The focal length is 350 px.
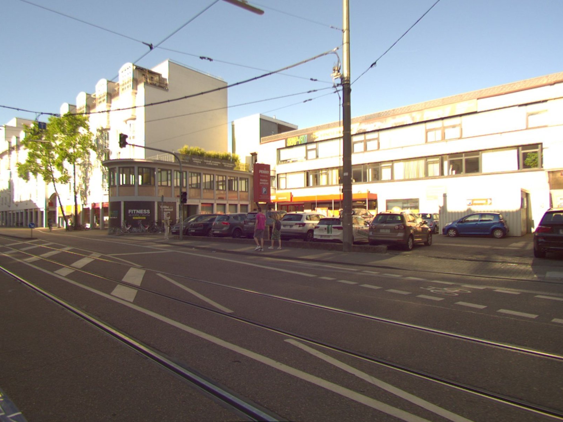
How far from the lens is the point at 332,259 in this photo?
44.4 ft

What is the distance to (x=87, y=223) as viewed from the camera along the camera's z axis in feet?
180

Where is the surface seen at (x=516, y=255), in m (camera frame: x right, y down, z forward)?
(8.59, 1.59, 13.32)

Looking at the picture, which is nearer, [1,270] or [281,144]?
[1,270]

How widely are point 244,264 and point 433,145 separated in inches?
955

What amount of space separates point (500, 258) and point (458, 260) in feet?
5.23

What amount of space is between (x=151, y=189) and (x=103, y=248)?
12078 millimetres

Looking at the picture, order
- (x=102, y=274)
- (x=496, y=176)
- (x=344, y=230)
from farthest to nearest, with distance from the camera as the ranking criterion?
1. (x=496, y=176)
2. (x=344, y=230)
3. (x=102, y=274)

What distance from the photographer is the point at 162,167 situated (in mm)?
32327

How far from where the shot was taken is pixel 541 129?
26.2 meters

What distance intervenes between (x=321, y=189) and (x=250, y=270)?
28.1 metres

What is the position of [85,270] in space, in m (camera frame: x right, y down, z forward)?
(-6.10, 1.82, 10.65)

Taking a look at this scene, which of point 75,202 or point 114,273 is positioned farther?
point 75,202

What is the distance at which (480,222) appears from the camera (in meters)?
21.0

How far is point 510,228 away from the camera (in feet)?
70.9

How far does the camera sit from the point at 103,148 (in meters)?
43.5

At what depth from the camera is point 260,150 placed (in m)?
44.0

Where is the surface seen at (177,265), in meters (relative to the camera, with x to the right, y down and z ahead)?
(-3.68, 1.85, 12.16)

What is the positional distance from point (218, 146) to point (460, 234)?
1267 inches

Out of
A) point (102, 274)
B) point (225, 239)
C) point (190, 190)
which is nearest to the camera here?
point (102, 274)

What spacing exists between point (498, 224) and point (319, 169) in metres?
20.4

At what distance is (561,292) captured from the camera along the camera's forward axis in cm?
753

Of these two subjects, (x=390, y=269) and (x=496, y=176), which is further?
(x=496, y=176)
